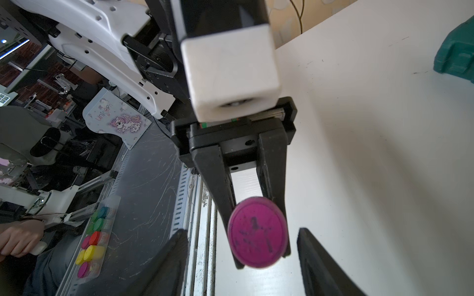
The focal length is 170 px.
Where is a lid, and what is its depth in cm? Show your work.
Pixel: (257, 232)
Opposite edges: (227, 234), (287, 230)
Size in pixels = sqrt((287 - 227)^2 + (234 - 230)^2) = 60 px
Actual size: about 3.4 cm
Depth = focal length * actual size / size in pixels = 170 * 3.4 / 60 = 9.6 cm
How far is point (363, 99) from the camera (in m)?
0.307
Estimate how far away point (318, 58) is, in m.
0.415
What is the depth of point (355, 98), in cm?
31.5
